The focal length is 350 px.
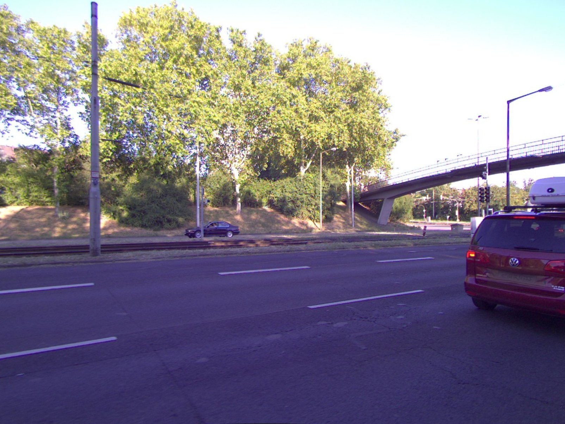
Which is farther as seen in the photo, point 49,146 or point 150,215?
point 49,146

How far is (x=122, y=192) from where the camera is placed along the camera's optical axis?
114 ft

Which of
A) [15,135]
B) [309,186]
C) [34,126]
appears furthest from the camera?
[309,186]

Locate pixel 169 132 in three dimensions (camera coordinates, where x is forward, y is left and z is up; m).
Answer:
(33.09, 10.90, 7.34)

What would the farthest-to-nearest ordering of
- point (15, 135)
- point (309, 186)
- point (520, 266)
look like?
point (309, 186) > point (15, 135) > point (520, 266)

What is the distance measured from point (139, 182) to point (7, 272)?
3042 centimetres

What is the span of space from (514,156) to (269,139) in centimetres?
3217

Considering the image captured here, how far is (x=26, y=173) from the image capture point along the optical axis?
34175mm

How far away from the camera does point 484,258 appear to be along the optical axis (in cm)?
541

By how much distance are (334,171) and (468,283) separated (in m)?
44.7

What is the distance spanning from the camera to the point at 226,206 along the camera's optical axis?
44.1 meters

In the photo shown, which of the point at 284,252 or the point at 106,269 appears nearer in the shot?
the point at 106,269

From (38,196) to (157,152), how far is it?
43.8 ft

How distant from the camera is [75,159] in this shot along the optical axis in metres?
41.8

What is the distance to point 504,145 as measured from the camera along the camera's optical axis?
107 ft

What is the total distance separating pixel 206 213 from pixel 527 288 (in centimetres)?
3833

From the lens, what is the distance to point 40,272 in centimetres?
748

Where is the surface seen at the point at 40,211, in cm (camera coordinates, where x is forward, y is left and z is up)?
(3210, 2300, 9)

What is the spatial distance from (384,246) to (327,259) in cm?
538

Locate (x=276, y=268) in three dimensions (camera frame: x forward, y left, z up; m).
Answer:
(8.86, 0.16, -1.38)

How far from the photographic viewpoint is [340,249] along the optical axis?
44.3 ft

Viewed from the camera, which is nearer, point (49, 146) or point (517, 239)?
point (517, 239)

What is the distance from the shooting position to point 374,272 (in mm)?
8593
